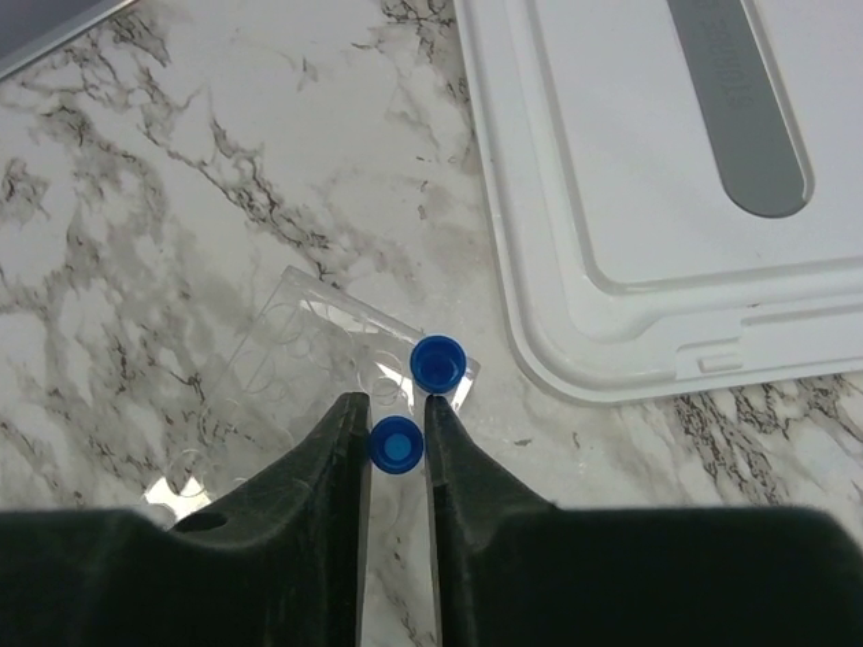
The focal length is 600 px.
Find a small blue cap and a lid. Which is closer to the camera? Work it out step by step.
Small blue cap: at (437, 355), depth ≈ 14.2 cm
Lid: at (740, 177), depth ≈ 23.4 cm
Comparison: 14.2 < 23.4
Closer to the camera: small blue cap
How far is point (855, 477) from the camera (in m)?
0.214
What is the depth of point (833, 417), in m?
0.221
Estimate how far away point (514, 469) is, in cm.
21.7
